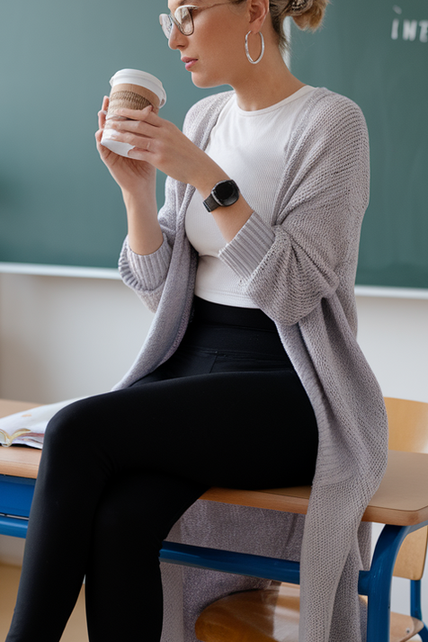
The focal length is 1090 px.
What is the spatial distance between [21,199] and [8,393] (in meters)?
0.68

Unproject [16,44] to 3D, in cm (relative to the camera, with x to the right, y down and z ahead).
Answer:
(-61, -85, 332)

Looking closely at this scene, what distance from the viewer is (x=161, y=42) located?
3109 millimetres

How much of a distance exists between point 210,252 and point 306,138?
238mm

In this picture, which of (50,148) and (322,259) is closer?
(322,259)

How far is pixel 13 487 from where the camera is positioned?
1.63 meters

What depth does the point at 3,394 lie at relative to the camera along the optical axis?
3.62 metres

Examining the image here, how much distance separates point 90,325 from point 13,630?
82.0 inches

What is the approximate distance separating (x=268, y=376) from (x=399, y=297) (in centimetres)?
147

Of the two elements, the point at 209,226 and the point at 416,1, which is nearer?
the point at 209,226

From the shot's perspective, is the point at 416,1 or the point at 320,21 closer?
the point at 320,21

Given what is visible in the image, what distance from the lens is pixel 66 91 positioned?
10.7 ft

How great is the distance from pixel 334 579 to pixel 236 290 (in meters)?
0.48

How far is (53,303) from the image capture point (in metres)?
3.51

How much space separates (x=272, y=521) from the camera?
1.88m

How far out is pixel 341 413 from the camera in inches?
61.5

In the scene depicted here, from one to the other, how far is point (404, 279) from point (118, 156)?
1399 mm

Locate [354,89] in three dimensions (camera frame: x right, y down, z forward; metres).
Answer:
(0.37, -0.61, 2.91)

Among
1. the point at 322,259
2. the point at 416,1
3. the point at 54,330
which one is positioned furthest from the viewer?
the point at 54,330

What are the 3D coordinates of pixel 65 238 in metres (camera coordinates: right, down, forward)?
(-0.45, -0.25, 3.29)

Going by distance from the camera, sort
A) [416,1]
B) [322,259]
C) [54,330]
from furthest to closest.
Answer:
[54,330]
[416,1]
[322,259]

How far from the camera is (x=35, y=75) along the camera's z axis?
3.30 metres

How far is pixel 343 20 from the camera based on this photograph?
290 cm
